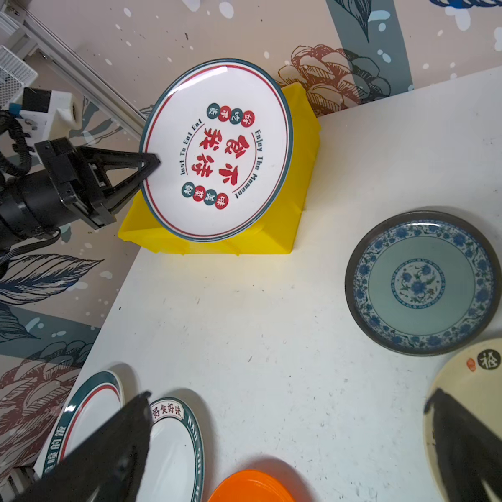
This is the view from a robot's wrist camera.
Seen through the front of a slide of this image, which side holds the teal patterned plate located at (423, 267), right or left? right
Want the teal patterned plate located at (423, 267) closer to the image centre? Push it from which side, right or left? right
